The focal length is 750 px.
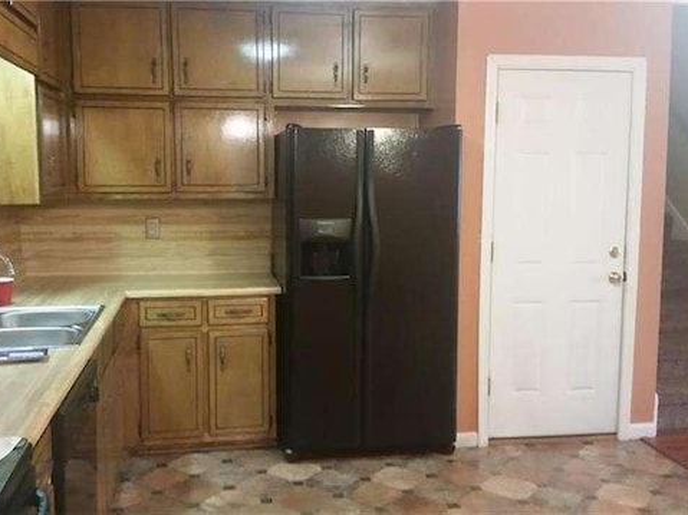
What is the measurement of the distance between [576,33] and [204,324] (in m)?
2.41

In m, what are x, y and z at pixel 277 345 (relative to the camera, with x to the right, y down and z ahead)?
(-0.34, 0.45, 3.81)

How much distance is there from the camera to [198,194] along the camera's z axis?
401 centimetres

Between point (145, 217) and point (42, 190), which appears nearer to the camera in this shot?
point (42, 190)

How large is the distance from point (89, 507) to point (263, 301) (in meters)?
1.63

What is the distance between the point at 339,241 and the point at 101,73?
153cm

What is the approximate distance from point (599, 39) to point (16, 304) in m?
3.14

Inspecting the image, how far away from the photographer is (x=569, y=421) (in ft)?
13.4

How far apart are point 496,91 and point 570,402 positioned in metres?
1.70

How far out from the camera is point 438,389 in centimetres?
379

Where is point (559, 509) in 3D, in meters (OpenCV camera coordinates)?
(0.92, 1.09, 3.25)

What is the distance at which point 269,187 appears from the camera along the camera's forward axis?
4053mm

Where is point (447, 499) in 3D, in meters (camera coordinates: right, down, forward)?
(0.46, 1.08, 3.33)

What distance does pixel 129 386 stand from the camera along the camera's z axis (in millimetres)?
3473

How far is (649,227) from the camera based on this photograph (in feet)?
13.2

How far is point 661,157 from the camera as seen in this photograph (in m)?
3.99

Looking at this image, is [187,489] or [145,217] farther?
[145,217]

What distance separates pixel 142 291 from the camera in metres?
3.65

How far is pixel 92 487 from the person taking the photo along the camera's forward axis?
7.77 feet

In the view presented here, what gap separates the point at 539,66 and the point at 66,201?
104 inches
